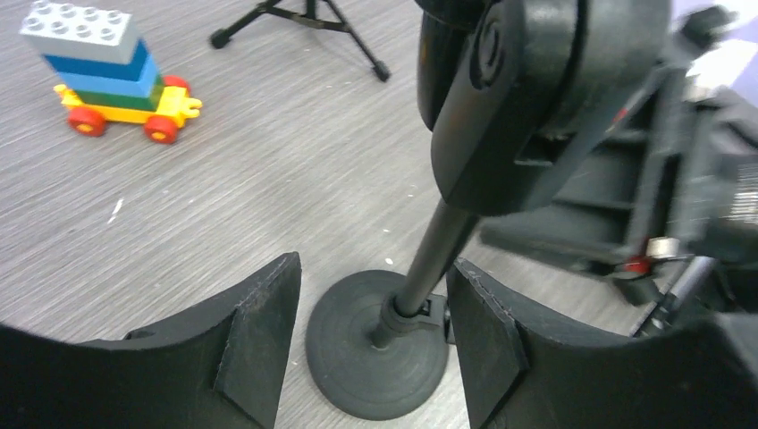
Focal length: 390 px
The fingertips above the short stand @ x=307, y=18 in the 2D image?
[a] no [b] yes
[a] no
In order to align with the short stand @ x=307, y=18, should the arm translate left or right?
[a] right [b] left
[b] left
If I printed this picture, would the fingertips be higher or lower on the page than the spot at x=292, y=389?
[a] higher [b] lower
[a] higher
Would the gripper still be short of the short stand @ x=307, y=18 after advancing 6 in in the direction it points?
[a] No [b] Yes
[b] Yes
